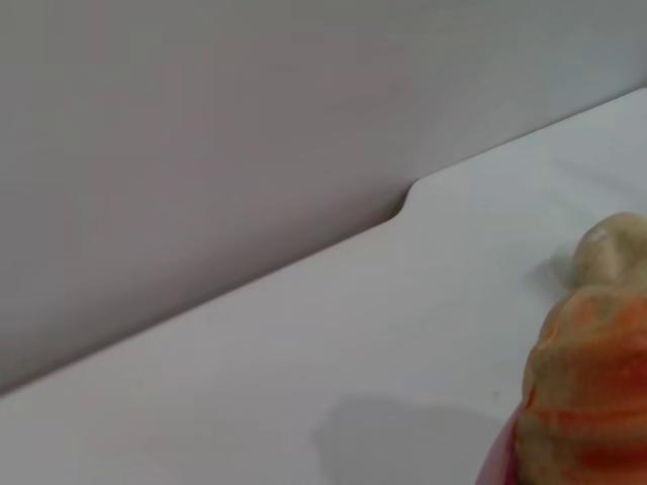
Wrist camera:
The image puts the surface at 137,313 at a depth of 36 cm.
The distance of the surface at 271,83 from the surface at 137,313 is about 15 cm.
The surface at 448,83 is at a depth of 42 cm.
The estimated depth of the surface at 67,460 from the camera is 28 cm.
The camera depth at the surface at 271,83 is 32 cm.
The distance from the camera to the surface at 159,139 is 29 cm.
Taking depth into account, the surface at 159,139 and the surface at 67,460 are 15 cm apart.
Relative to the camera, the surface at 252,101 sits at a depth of 32 cm.
